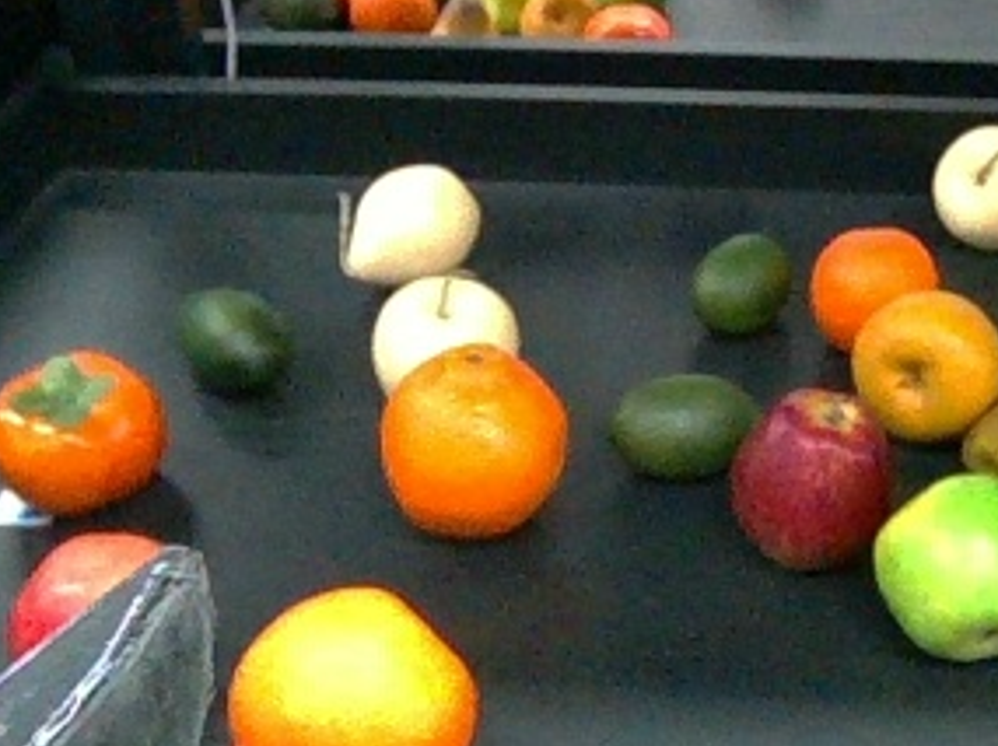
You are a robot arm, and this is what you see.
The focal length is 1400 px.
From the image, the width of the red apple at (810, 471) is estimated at 3.1 inches.
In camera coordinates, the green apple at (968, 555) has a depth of 24.5 inches.
